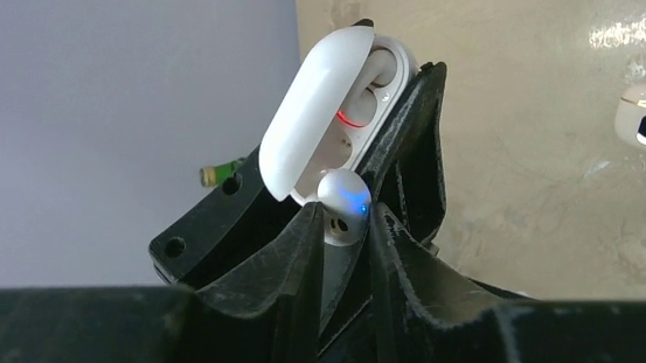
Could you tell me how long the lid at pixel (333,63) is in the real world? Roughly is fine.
6cm
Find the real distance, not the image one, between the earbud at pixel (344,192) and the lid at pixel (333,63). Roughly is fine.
4cm
